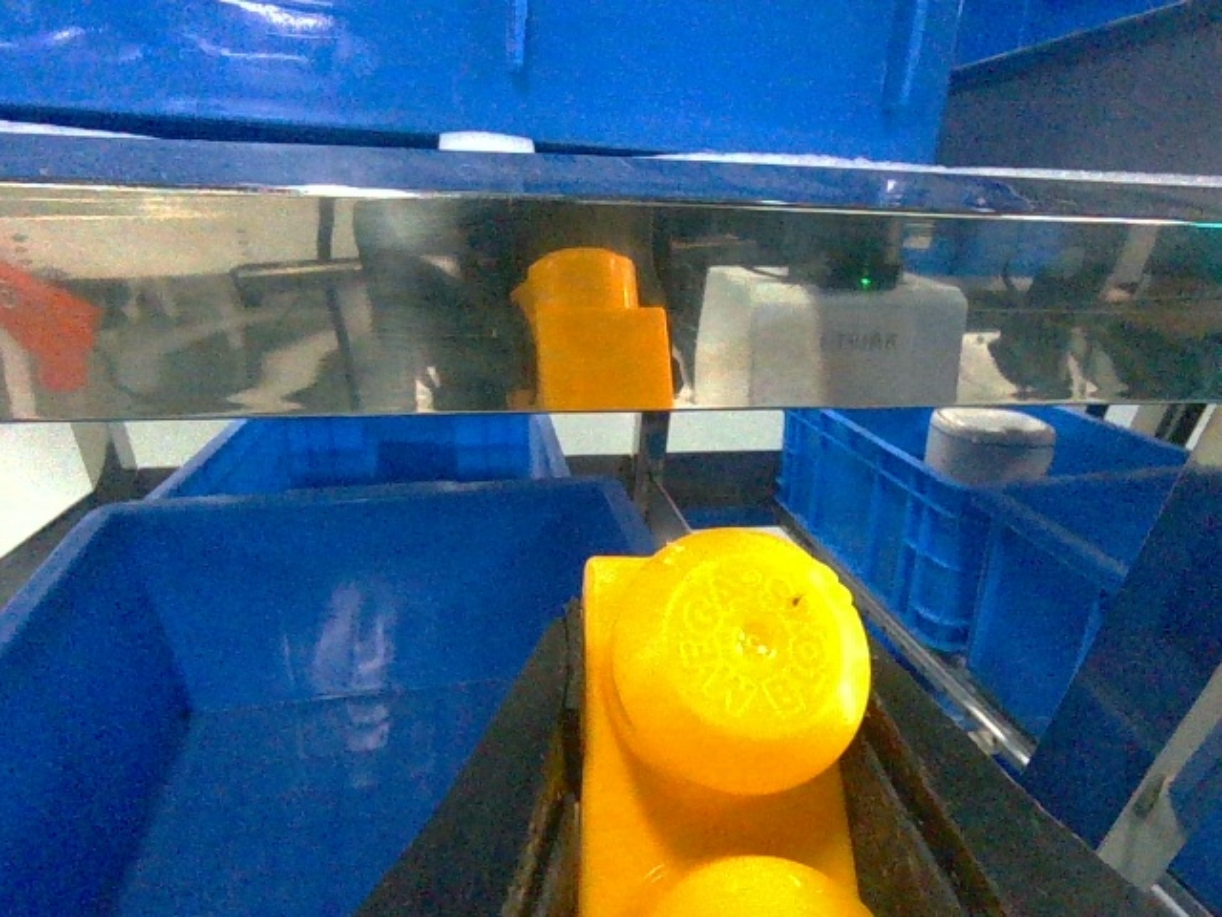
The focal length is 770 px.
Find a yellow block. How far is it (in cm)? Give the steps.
Location: (728, 654)
Edges: (585, 723), (858, 723)
Apparent span = 858 - 585 = 273 px
Actual span ~ 2.6 cm
Depth = focal length * actual span / apparent span = 770 * 2.6 / 273 = 7.3 cm
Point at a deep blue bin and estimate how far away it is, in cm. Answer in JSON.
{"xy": [287, 453], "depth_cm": 93.2}
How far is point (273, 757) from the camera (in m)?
0.534
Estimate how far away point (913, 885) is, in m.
0.071
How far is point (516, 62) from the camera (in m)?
0.179
